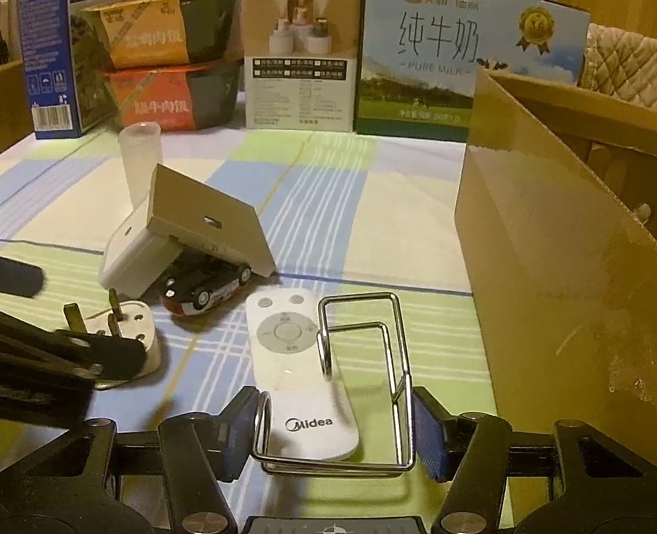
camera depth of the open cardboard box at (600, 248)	4.4 inches.
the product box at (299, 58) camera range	18.5 inches.
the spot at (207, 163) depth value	17.2 inches.
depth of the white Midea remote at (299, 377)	8.0 inches.
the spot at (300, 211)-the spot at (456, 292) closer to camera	The spot at (456, 292).
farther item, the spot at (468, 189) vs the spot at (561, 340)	The spot at (468, 189).
